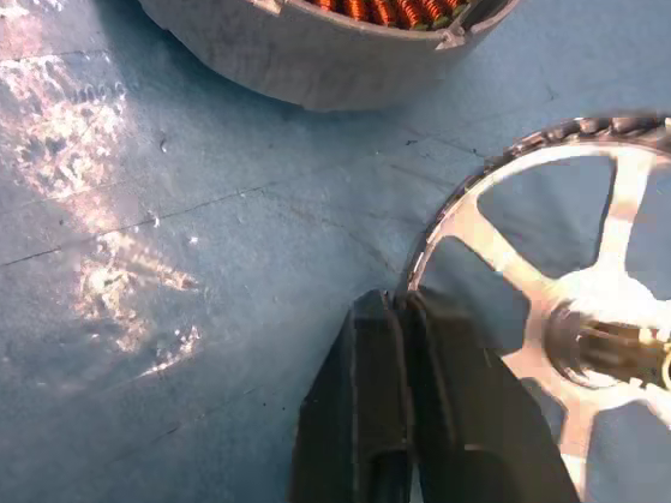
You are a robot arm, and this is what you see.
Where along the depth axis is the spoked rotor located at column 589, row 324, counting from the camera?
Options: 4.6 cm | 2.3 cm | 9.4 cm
9.4 cm

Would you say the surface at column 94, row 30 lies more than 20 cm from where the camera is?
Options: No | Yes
No

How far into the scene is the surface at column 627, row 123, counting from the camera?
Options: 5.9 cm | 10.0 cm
10.0 cm

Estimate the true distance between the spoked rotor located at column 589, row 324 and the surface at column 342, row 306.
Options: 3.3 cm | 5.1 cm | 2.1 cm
5.1 cm

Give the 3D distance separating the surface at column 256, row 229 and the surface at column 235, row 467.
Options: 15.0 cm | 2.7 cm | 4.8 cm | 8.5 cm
4.8 cm

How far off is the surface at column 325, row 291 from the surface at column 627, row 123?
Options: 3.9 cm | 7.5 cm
7.5 cm

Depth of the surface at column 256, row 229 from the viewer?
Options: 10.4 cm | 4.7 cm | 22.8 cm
10.4 cm

